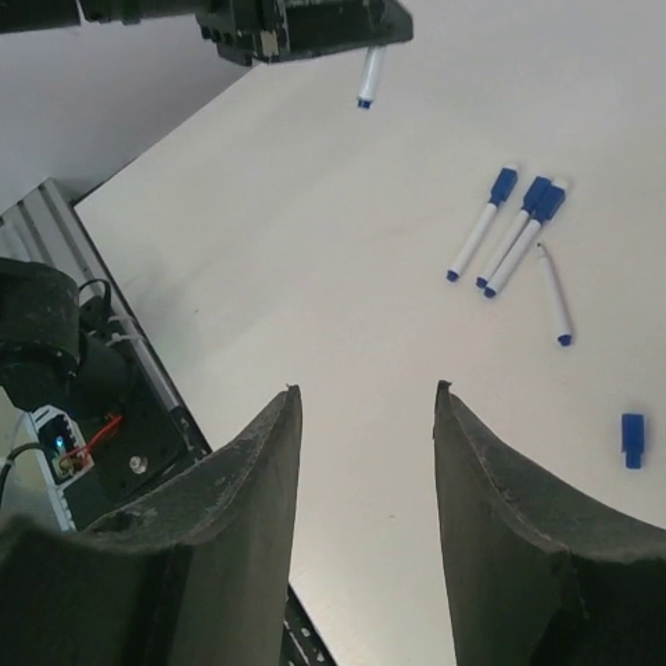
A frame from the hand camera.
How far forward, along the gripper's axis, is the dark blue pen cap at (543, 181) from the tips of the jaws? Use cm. roughly 30.8 centimeters
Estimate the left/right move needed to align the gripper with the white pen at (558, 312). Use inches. right by 5.2 inches
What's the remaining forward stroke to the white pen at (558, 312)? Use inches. roughly 7.8 inches
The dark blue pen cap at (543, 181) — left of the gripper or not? no
